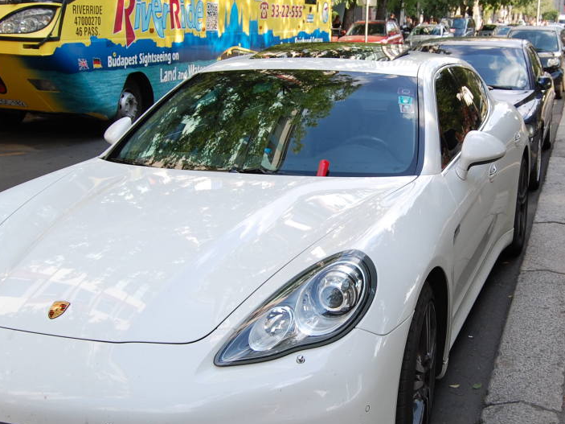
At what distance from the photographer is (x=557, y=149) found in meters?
10.8

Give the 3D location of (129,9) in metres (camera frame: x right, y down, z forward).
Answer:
(-2.06, -2.76, 11.61)

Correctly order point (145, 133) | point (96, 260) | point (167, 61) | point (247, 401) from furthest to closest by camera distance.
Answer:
point (167, 61), point (145, 133), point (96, 260), point (247, 401)

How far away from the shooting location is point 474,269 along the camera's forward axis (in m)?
4.19

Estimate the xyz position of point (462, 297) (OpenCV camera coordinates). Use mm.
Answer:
(848, 402, 3874)

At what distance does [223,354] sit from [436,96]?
219 centimetres

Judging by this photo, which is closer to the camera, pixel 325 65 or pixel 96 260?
pixel 96 260

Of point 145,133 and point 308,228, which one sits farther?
point 145,133

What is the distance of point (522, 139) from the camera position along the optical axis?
5.83 meters

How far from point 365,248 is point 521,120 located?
348cm

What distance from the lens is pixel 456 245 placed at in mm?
3628

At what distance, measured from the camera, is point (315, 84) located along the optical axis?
4237mm

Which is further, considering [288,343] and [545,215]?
[545,215]

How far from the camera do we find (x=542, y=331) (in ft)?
14.8

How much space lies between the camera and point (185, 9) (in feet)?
42.5

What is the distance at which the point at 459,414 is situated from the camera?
11.9 feet

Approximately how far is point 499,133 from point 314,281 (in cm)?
274

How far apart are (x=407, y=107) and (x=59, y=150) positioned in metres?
7.46

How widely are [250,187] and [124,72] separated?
27.7 ft

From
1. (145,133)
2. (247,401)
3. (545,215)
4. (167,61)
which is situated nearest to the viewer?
(247,401)

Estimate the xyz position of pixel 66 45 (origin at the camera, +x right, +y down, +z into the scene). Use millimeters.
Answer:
(-2566, -1990, 10283)

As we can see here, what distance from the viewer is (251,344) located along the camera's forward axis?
259 centimetres

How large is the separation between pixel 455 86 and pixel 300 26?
44.5 feet
